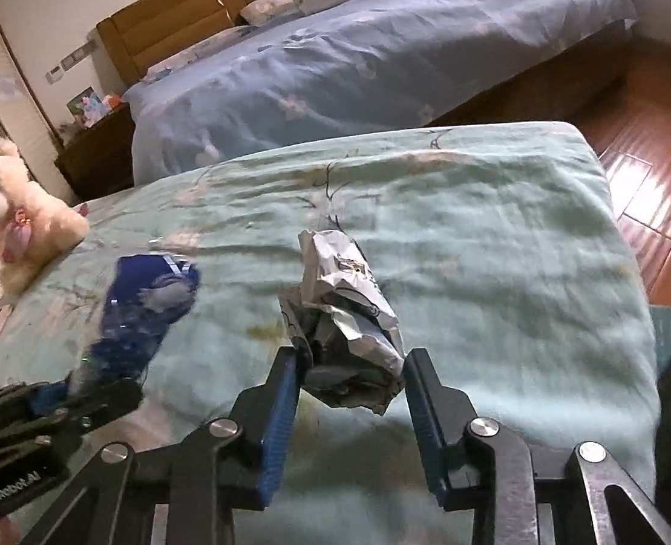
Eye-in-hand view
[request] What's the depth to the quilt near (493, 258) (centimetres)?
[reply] That's 18.9cm.
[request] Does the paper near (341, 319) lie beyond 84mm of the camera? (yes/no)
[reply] Yes
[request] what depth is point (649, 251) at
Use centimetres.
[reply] Approximately 66.0cm.
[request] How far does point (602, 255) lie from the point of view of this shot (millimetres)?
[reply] Around 160mm.
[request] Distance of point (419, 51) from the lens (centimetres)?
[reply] That's 57.8cm.
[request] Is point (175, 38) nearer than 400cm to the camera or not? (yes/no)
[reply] Yes
